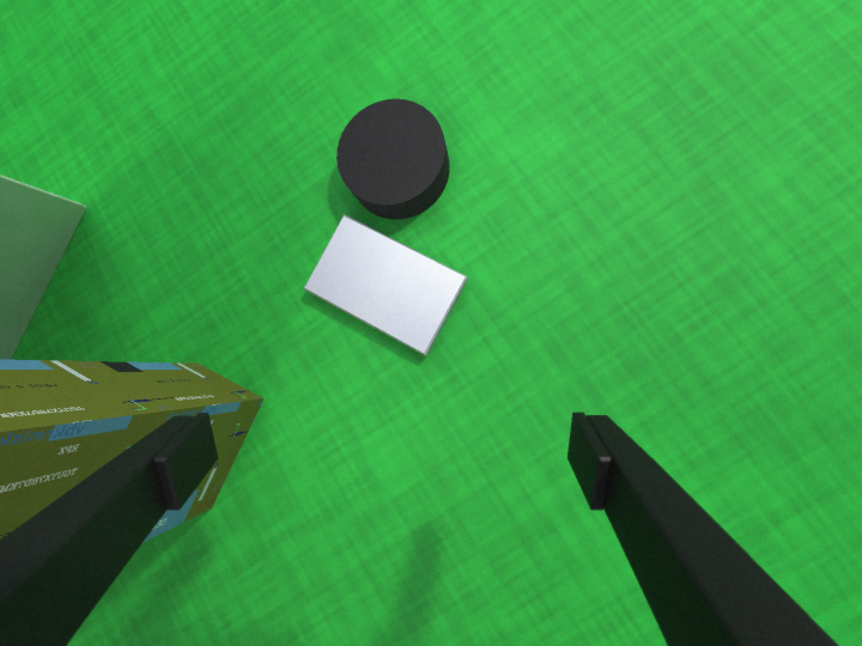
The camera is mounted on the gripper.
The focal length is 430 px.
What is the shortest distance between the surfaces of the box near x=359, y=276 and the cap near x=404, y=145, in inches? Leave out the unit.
0.3
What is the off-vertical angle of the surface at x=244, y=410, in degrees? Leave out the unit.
0
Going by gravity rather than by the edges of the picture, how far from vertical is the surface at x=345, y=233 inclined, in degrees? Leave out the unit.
90
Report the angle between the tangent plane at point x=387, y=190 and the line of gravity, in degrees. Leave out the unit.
90
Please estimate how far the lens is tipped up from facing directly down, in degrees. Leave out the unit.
11
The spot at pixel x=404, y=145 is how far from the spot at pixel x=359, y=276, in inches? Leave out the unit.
2.3
